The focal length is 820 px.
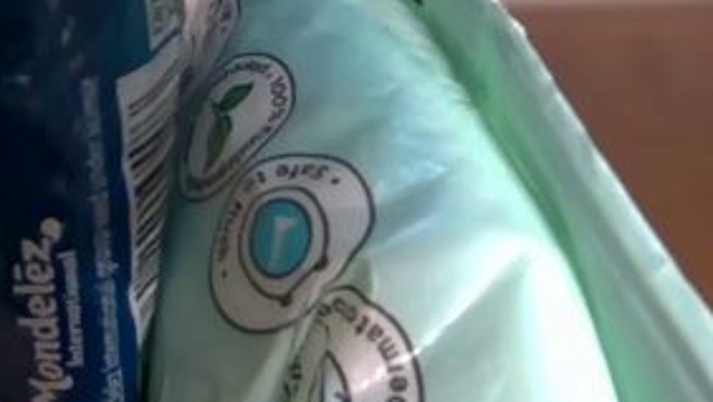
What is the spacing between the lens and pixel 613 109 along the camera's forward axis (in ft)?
2.158

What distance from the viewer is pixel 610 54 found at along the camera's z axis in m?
0.691

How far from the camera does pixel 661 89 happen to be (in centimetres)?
68.9

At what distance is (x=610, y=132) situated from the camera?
0.646 metres
